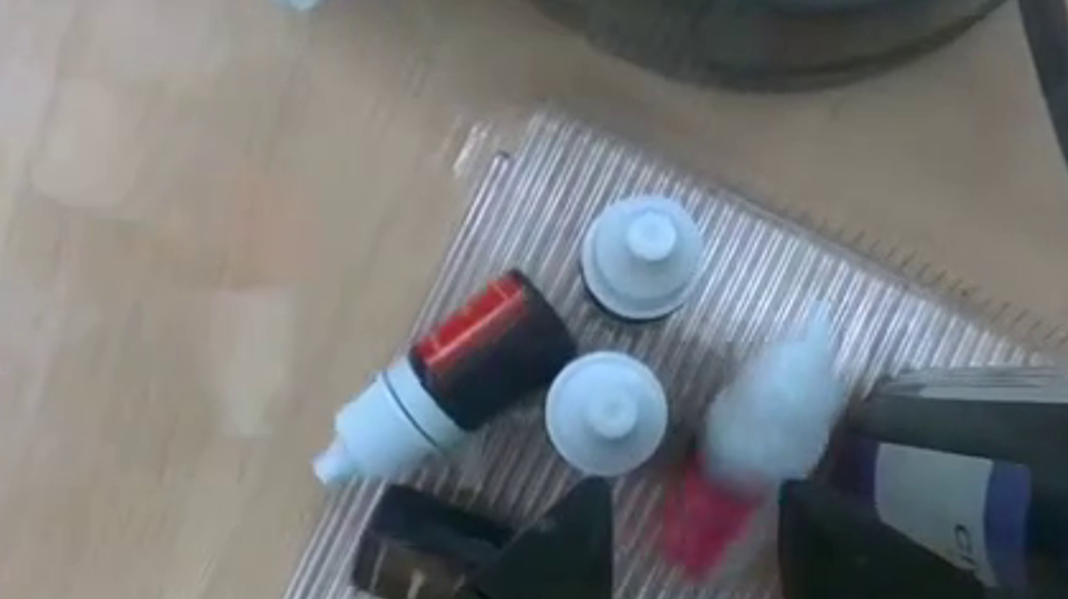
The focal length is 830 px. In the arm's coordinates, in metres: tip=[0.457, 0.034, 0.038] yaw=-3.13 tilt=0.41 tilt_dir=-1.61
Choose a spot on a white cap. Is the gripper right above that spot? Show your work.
White cap: pixel (607, 396)
Spot straight below the gripper: (650, 503)
Offset right in the image ≈ -0.009 m
Offset up in the image ≈ 0.018 m
Image right, in the arm's axes = (cos(yaw), sin(yaw)) = (cos(-3.13), sin(-3.13)) = (-1.000, -0.012)
Image up, in the arm's axes = (-sin(yaw), cos(yaw)) = (0.012, -1.000)
Move = offset right · image right + offset up · image up = -0.009 · (-1.000, -0.012) + 0.018 · (0.012, -1.000) = (0.009, -0.018) m
Target = tip + move = (0.457, 0.034) + (0.009, -0.018) = (0.466, 0.016) m
Distance to move = √(0.009² + (-0.018)²) = 0.02012 m
Lined up (within 0.02 m)? 0.02012 ≥ 0.02, so no
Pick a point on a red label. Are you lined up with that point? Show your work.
Red label: pixel (493, 312)
Spot straight below the gripper: (650, 503)
Offset right in the image ≈ -0.027 m
Offset up in the image ≈ 0.032 m
Image right, in the arm's axes = (cos(yaw), sin(yaw)) = (cos(-3.13), sin(-3.13)) = (-1.000, -0.012)
Image up, in the arm's axes = (-sin(yaw), cos(yaw)) = (0.012, -1.000)
Move = offset right · image right + offset up · image up = -0.027 · (-1.000, -0.012) + 0.032 · (0.012, -1.000) = (0.027, -0.032) m
Target = tip + move = (0.457, 0.034) + (0.027, -0.032) = (0.484, 0.002) m
Distance to move = √(0.027² + (-0.032)²) = 0.042 m
Lined up (within 0.02 m)? 0.042 ≥ 0.02, so no
